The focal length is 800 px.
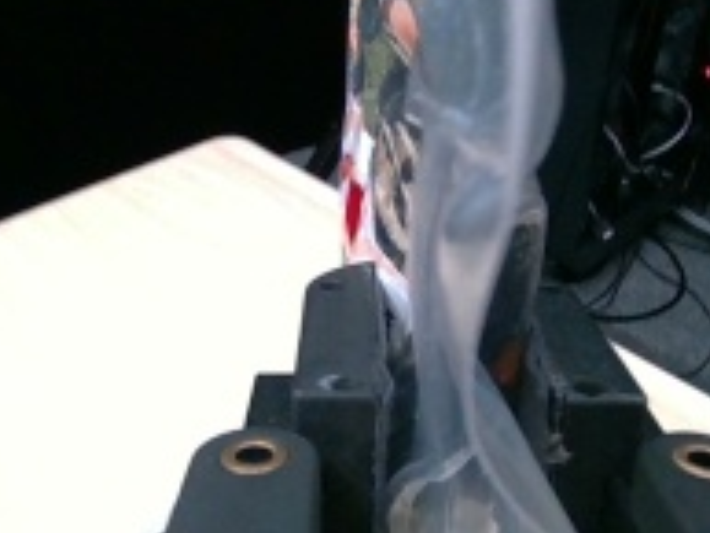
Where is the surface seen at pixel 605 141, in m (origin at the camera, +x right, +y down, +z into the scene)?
(0.460, -0.230, 1.472)

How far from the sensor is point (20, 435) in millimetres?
433

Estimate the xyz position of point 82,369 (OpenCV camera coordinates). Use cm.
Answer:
(-16.1, 6.1, 47.3)

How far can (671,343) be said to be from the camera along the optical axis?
4.855 ft

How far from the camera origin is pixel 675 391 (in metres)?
0.45

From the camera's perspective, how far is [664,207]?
1664 millimetres

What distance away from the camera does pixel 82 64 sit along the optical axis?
3.132 ft

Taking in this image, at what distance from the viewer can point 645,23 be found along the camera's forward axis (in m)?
1.47

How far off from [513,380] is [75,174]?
39.00 inches

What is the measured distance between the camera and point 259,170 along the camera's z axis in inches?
25.77

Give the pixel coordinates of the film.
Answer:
(446, 53)

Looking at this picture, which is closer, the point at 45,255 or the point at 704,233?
the point at 45,255

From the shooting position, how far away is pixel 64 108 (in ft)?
3.14

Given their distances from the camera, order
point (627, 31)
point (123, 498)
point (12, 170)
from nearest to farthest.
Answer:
1. point (123, 498)
2. point (12, 170)
3. point (627, 31)

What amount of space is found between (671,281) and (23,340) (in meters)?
1.41

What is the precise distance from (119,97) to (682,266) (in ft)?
3.91

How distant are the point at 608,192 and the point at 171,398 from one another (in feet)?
4.17

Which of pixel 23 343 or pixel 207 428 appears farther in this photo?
pixel 23 343
